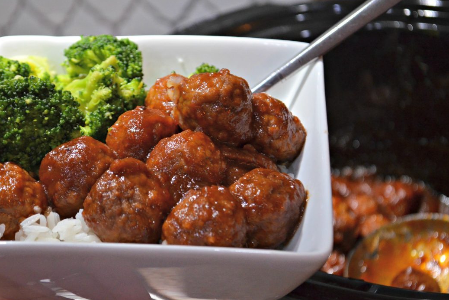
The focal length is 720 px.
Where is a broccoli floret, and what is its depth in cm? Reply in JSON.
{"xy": [105, 97], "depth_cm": 32.6}
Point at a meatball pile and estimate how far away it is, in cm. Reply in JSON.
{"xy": [165, 170], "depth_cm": 29.1}
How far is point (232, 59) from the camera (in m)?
0.36
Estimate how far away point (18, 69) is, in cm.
32.9
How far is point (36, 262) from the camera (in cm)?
25.9
